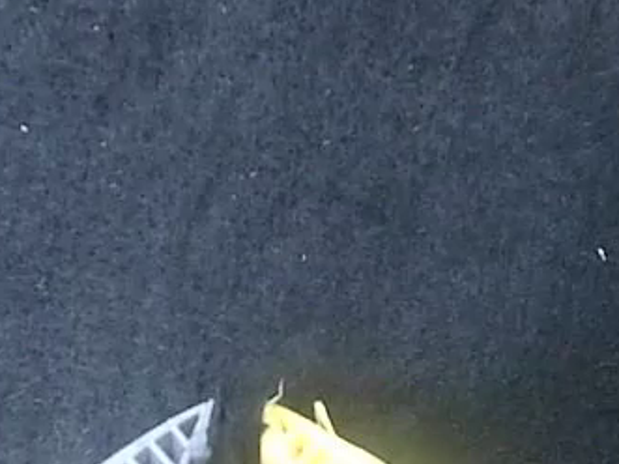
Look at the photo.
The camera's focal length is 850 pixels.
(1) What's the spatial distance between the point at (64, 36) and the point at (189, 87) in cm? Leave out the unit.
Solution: 2.5
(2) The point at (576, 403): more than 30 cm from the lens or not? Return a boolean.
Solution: false
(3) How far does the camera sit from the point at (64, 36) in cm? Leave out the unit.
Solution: 16.2
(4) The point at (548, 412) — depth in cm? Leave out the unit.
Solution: 15.0
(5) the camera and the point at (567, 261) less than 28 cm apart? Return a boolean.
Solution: true
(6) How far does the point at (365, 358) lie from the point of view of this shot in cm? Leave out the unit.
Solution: 15.1
